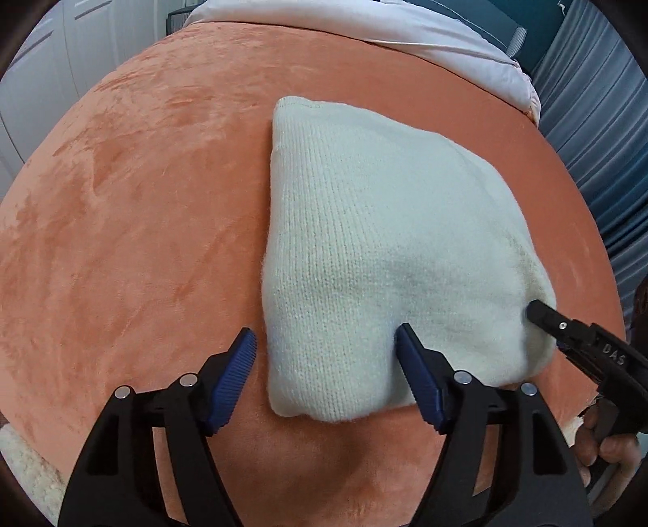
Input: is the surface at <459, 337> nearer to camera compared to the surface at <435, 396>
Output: No
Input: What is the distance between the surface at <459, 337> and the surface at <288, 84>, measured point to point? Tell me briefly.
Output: About 390 millimetres, straight-line.
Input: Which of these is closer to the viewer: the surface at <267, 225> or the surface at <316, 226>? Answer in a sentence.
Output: I'd say the surface at <316, 226>.
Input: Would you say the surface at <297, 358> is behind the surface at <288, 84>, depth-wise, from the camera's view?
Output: No
